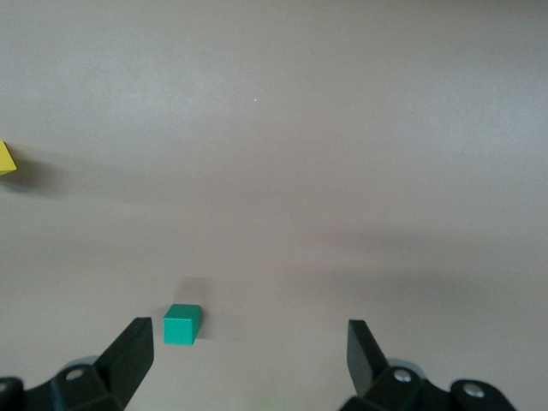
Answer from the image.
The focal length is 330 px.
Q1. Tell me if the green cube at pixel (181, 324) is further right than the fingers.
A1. no

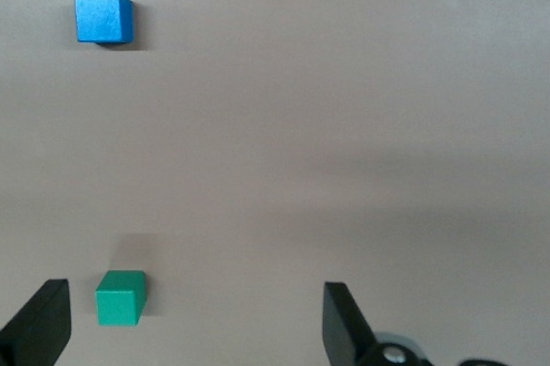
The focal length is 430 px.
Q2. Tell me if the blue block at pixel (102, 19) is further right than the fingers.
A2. no

